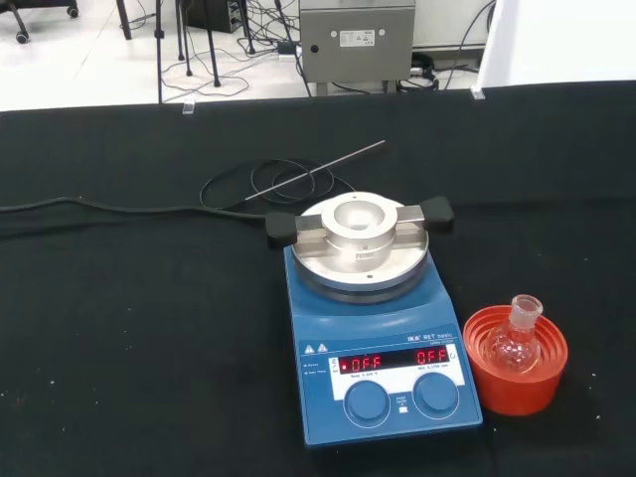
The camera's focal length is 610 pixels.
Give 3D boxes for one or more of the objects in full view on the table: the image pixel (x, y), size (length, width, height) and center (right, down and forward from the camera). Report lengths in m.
1. blue hotplate stirrer: [379, 349]; [0.225, 0.160, 0.118]; [0.055, 0.074, 0.587] m

